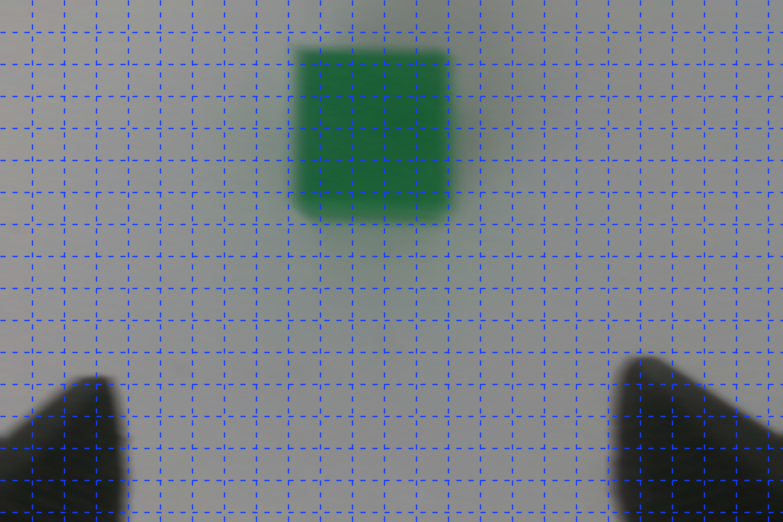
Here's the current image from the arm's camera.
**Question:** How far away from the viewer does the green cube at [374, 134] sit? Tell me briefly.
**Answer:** Approximately 10.0 inches.

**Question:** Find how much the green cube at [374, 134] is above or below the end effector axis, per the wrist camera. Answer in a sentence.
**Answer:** I'd say 0.1 inches up.

